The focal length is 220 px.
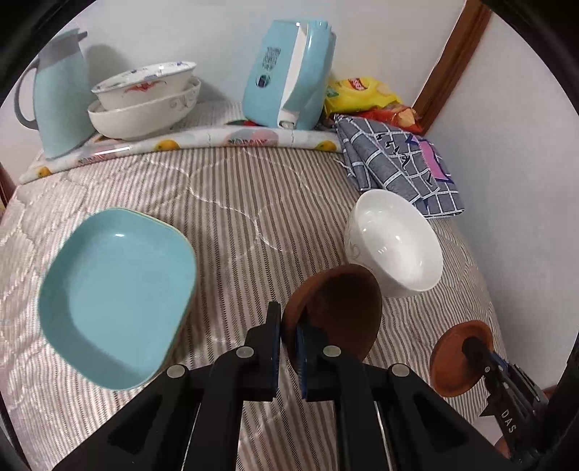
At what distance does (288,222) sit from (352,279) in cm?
13.8

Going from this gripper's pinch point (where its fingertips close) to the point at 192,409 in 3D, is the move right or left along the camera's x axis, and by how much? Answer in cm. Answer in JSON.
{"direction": "left", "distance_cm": 3.2}

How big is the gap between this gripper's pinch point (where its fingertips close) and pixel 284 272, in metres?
0.090

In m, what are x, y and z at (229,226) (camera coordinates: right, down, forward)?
(-0.060, -0.027, 0.230)

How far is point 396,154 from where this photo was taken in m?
0.326

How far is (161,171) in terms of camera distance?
9.70 inches

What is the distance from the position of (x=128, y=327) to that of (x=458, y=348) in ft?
0.952

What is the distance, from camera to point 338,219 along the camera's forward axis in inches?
10.83

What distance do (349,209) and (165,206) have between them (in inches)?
9.16

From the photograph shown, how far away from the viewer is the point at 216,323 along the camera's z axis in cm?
17.8

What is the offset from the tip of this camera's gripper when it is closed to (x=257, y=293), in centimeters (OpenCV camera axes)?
(-2.6, 0.4, 7.1)

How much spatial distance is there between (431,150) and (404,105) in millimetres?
112

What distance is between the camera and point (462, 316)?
0.822ft

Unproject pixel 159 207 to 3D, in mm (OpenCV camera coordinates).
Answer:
(-144, -51, 220)

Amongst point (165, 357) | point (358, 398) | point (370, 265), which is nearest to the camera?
point (358, 398)

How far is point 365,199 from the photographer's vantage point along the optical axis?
219 mm

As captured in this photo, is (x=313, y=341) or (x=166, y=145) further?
(x=166, y=145)

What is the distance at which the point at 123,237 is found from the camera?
0.171 metres

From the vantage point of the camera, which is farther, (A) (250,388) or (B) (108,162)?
(B) (108,162)

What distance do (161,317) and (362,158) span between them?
319 mm

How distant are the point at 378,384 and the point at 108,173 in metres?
0.359

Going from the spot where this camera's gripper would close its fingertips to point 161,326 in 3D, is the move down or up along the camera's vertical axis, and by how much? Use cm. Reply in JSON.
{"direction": "down", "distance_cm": 2.6}

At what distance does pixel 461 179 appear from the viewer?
434mm

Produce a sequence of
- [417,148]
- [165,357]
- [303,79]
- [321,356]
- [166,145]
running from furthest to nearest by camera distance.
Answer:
[417,148]
[166,145]
[303,79]
[165,357]
[321,356]

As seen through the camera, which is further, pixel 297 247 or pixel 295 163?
pixel 295 163

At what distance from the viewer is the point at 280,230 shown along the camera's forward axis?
242mm

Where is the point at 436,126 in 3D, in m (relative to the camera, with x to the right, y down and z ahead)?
(0.440, -0.365, 0.464)
